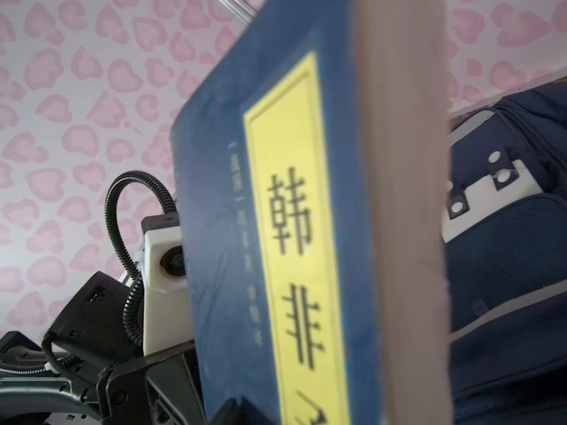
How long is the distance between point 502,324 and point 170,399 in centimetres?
25.2

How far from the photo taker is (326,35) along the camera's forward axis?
0.146 feet

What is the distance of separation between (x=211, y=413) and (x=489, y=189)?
0.35 m

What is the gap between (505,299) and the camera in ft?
0.77

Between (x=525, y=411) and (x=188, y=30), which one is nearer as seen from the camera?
(x=525, y=411)

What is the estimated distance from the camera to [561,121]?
0.28m

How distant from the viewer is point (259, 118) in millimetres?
64

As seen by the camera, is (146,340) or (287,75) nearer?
(287,75)

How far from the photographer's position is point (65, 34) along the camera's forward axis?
28.89 inches

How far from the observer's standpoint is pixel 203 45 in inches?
31.08

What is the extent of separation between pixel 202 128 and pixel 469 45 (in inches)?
22.59

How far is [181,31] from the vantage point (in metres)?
0.78

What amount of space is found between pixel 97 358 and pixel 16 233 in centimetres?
66.1

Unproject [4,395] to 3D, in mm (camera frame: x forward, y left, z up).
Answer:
(347, 289, -181)

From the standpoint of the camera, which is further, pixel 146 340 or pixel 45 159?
pixel 45 159

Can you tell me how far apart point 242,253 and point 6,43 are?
3.000 ft

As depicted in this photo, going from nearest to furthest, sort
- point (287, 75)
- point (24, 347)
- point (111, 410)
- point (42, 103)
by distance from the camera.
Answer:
point (287, 75), point (111, 410), point (24, 347), point (42, 103)

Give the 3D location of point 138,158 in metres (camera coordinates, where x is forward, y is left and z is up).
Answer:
(0.773, 0.342, 0.121)

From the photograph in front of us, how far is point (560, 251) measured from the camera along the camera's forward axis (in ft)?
0.70

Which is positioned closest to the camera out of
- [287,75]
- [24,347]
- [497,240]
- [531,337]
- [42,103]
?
[287,75]

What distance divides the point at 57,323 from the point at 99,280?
0.04m

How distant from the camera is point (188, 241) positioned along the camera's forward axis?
11.1 cm

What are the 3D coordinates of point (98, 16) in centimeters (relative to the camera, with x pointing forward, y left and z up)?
(74.3, 40.8, 41.3)
